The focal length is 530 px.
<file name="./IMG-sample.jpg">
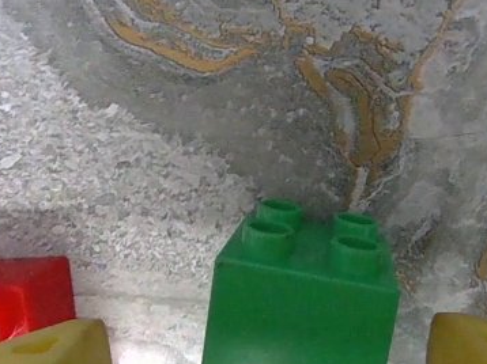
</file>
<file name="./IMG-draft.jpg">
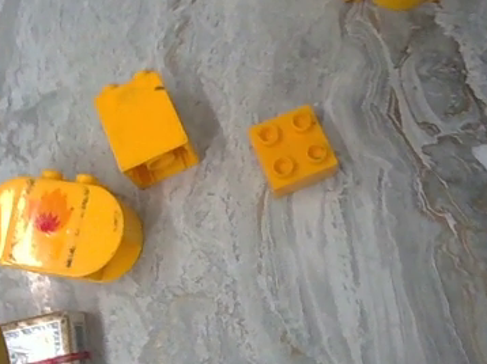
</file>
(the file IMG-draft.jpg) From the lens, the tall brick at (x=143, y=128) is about 23 centimeters away.
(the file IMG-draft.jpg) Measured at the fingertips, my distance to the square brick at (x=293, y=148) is 15 centimeters.
